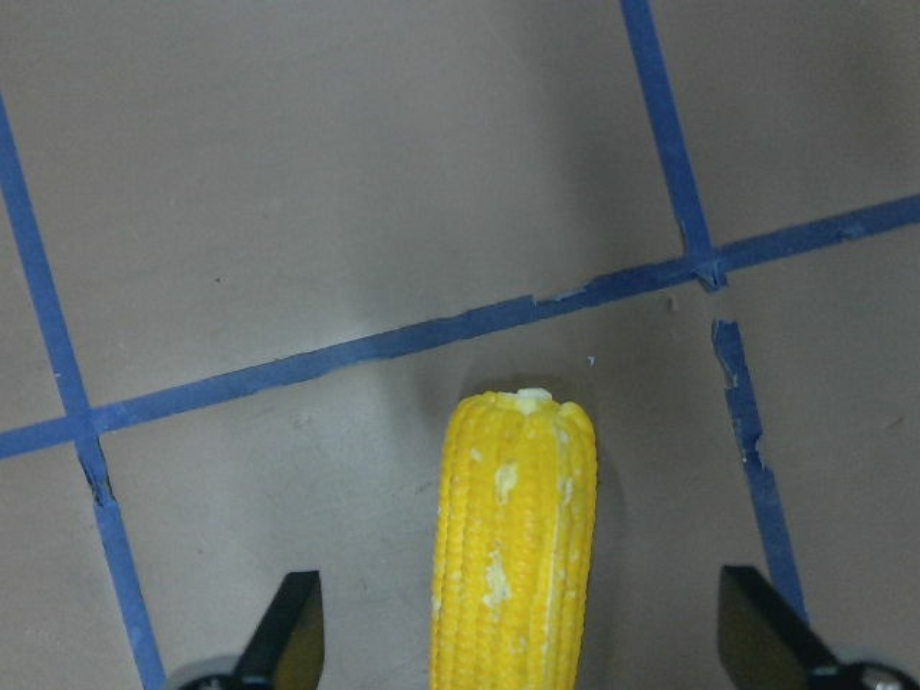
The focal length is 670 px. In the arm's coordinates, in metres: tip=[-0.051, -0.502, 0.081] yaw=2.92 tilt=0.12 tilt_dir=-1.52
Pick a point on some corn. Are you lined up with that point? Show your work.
Corn: pixel (519, 466)
Spot straight below the gripper: (511, 539)
Gap right in the image ≈ 0.003 m
Gap up in the image ≈ 0.021 m
Image right, in the arm's axes = (cos(yaw), sin(yaw)) = (cos(2.92), sin(2.92)) = (-0.976, 0.220)
Image up, in the arm's axes = (-sin(yaw), cos(yaw)) = (-0.220, -0.976)
Move = gap right * image right + gap up * image up = 0.003 * (-0.976, 0.220) + 0.021 * (-0.220, -0.976) = (-0.008, -0.020) m
Goal = tip + move = (-0.051, -0.502) + (-0.008, -0.020) = (-0.059, -0.522) m
Length of the move = sqrt((-0.008)^2 + (-0.020)^2) = 0.022 m
Lined up (within 0.02 m)? 0.022 >= 0.02, so no
